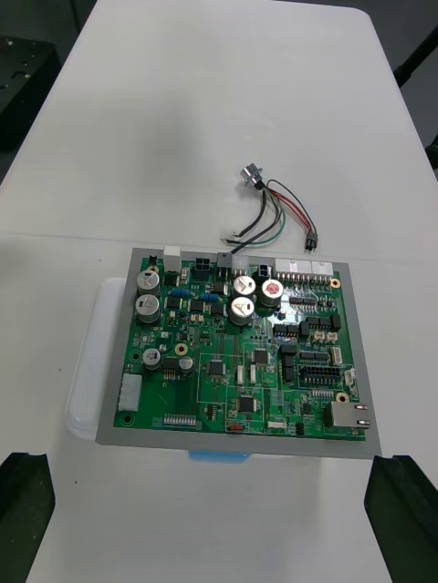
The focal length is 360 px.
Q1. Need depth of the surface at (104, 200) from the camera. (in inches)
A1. 21 inches

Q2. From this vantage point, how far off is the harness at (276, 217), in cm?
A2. 54 centimeters

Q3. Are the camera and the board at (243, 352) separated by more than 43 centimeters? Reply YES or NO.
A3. NO

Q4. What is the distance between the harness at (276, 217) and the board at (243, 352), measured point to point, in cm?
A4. 32 centimeters

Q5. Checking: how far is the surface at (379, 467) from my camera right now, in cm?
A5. 10 centimeters

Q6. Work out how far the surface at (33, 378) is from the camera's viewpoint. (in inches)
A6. 15 inches

